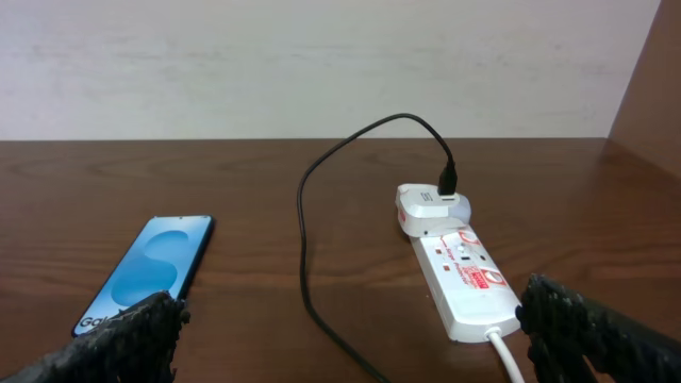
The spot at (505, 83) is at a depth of 58.0cm.
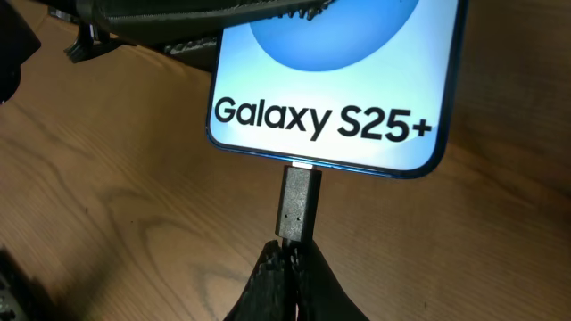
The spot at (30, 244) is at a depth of 45.4cm.
